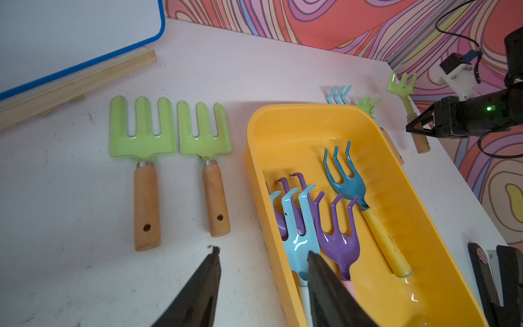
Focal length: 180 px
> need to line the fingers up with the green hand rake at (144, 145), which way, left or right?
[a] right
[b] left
b
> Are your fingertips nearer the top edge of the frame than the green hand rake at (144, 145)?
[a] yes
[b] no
b
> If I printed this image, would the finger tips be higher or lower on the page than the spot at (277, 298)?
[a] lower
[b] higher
b
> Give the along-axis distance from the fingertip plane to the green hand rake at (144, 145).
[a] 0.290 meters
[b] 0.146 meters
b
